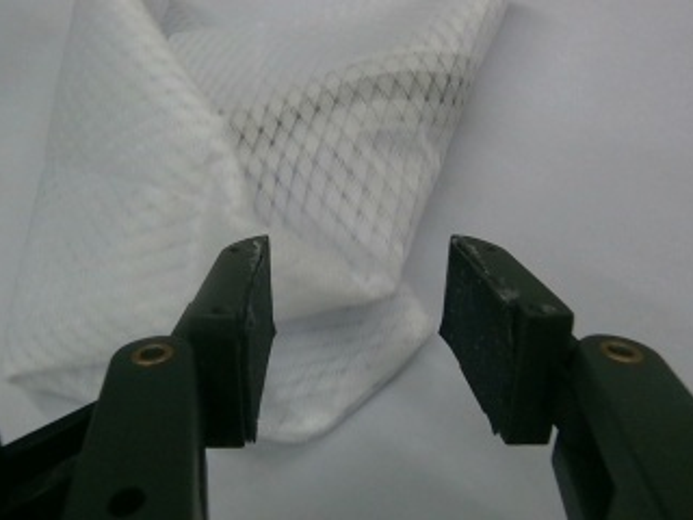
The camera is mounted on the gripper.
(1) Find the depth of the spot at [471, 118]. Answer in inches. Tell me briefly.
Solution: 7.7 inches, roughly.
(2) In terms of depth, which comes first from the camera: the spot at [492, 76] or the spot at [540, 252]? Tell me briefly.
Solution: The spot at [540, 252] is nearer the lens.
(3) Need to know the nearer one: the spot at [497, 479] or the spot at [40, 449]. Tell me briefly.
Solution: The spot at [40, 449], I think.
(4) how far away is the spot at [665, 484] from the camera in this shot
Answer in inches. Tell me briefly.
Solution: It's about 1.9 inches away.
